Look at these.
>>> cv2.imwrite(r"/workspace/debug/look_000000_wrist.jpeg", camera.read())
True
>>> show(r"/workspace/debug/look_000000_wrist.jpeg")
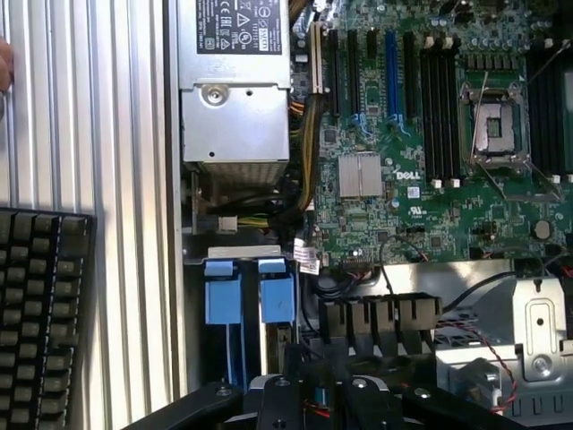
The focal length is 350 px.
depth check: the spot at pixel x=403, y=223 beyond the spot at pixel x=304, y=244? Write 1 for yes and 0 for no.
1
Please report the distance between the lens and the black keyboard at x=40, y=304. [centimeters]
The black keyboard at x=40, y=304 sits about 31.4 centimetres away.
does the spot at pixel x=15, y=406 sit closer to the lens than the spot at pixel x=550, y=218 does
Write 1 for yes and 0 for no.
1
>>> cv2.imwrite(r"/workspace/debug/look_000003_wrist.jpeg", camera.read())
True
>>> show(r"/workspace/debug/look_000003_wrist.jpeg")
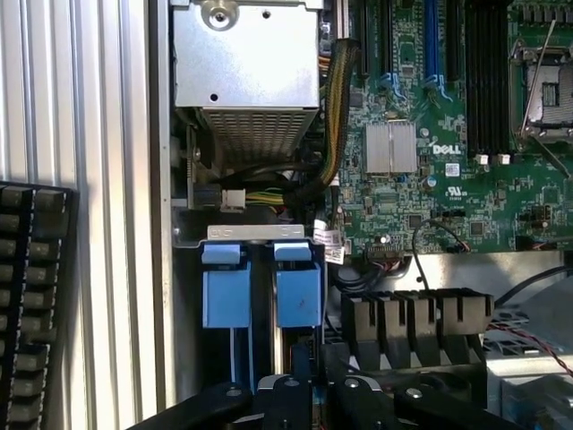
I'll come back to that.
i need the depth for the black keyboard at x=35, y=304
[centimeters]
Approximately 26.7 centimetres.
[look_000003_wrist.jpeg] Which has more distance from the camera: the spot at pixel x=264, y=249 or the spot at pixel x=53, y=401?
It would be the spot at pixel x=53, y=401.
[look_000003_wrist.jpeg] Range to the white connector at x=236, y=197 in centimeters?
Close to 21.1 centimetres.
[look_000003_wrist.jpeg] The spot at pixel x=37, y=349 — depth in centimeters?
27.2 centimetres, roughly.
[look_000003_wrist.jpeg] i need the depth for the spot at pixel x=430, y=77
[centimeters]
Around 29.5 centimetres.
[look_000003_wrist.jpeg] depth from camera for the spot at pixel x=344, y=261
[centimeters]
30.1 centimetres or so.
